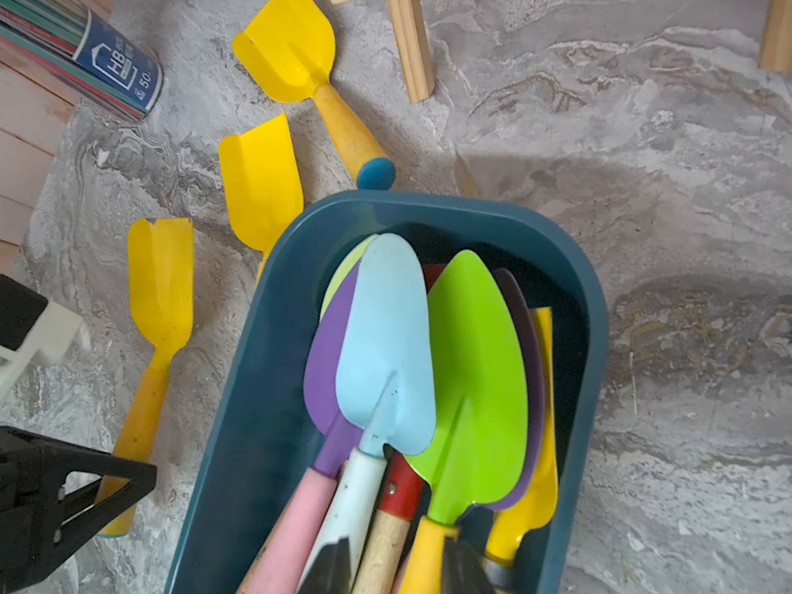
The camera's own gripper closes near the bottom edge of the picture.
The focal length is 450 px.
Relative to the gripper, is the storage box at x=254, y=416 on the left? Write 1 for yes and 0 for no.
1
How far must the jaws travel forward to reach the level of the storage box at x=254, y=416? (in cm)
12.6 centimeters.
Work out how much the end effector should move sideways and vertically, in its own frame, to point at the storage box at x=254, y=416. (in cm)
7.8 centimeters left; 6.4 centimeters down.
